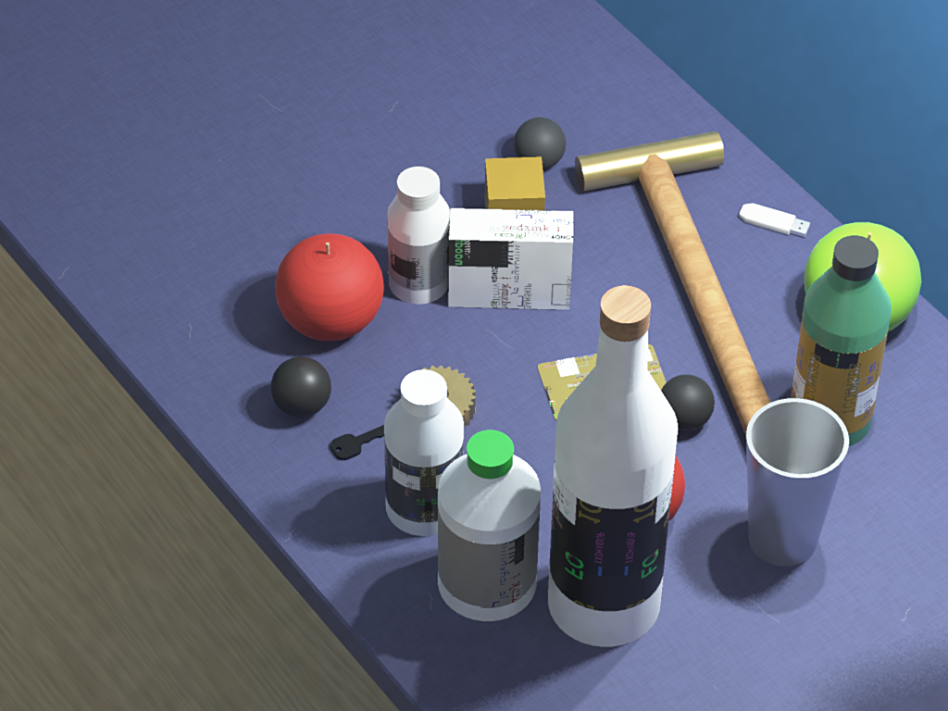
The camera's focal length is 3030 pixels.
[INFO] dist the bottle @ (419, 451) to the spot at (505, 163): 0.32 m
[INFO] dist the hammer @ (685, 246) to the ball @ (301, 387): 0.31 m
[INFO] dist the spot at (921, 264) to the plug @ (773, 219): 0.48 m
[INFO] dist the spot at (541, 692) to the spot at (7, 595): 1.24 m
[INFO] dist the spot at (663, 386) to the spot at (642, 678): 0.23 m
